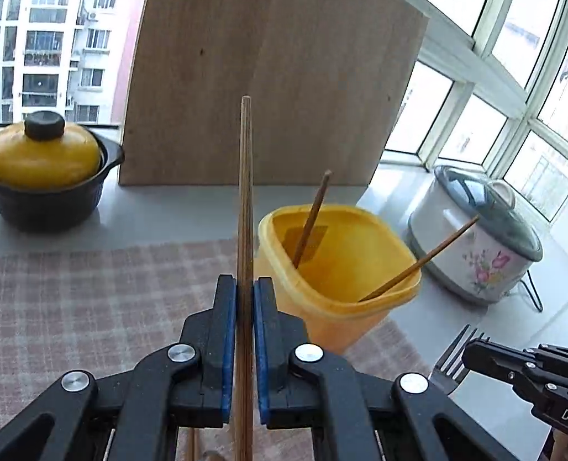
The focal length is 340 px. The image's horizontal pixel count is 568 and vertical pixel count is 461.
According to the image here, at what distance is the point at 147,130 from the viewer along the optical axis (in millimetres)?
426

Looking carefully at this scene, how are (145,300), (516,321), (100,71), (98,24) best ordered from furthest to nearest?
(516,321), (100,71), (98,24), (145,300)

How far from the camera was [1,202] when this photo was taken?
0.901 feet

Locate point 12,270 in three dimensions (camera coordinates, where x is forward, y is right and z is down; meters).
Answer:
(0.272, -0.281, 0.050)

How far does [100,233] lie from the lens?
0.37 m

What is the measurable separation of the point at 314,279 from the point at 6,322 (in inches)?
13.04

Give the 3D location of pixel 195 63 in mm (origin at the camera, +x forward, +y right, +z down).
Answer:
(405, -115, -223)

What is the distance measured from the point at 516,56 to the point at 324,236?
1.34 metres

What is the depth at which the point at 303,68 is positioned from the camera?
0.50m

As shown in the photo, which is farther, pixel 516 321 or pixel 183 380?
pixel 516 321

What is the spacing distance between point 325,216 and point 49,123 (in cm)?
31.1

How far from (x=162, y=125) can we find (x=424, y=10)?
68.2 cm

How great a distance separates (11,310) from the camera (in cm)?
24.3

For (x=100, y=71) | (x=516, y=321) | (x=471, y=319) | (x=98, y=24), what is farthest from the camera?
(x=516, y=321)

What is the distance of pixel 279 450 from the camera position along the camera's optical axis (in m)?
0.26

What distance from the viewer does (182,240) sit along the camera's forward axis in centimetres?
41.9

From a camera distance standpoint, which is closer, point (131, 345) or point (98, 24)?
point (131, 345)

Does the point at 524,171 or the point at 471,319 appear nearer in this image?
the point at 471,319

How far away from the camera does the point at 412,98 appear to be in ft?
2.93

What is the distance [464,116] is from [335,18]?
2.962 ft

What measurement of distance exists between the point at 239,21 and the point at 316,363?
454 mm

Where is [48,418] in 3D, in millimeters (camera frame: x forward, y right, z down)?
(52, -48, 42)

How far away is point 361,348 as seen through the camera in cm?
39.2
